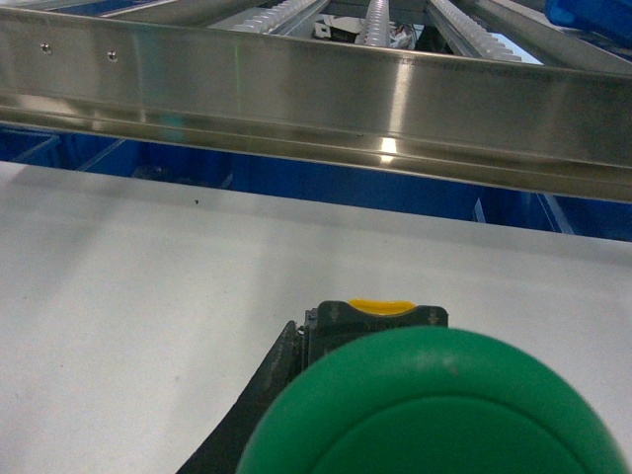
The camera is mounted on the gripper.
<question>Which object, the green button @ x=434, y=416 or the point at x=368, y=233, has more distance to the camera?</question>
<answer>point at x=368, y=233</answer>
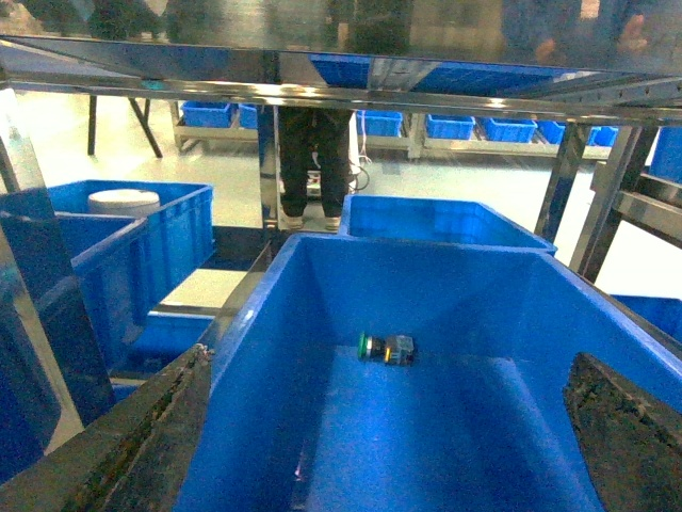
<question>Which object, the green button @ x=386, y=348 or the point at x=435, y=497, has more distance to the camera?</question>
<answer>green button @ x=386, y=348</answer>
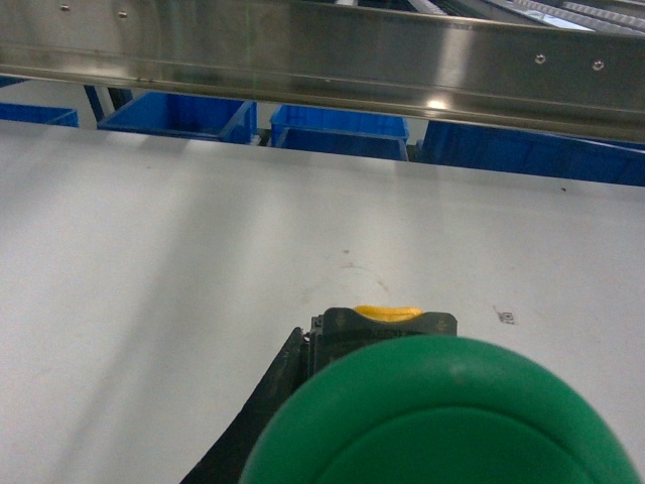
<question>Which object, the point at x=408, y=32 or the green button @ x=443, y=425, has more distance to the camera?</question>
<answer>point at x=408, y=32</answer>
